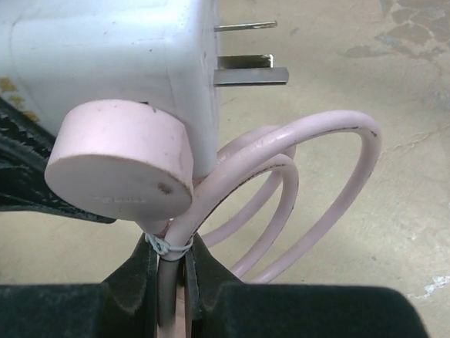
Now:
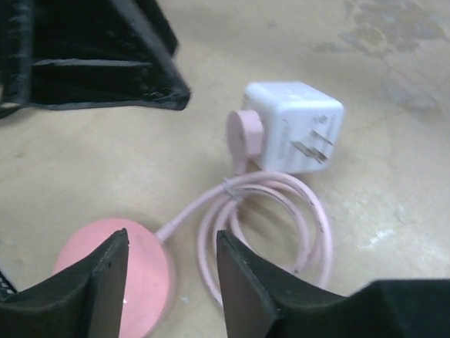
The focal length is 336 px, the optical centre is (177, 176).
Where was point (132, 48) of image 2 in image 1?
moved
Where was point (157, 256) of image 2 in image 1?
hidden
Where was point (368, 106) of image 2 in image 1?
[415, 118]
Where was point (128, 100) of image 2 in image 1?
moved
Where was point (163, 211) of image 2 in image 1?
hidden
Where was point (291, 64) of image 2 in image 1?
[317, 73]
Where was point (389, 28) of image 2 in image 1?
[439, 24]
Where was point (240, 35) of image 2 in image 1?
[258, 46]
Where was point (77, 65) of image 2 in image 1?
moved
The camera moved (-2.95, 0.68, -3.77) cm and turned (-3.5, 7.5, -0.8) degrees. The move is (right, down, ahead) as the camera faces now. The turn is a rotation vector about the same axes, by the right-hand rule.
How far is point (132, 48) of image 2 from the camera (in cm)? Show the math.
Same point in image 1: it moved, so can't triangulate
Estimated depth: about 13.8 cm
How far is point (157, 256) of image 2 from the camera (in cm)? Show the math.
Same point in image 1: hidden, so can't triangulate
Estimated depth: about 26.3 cm
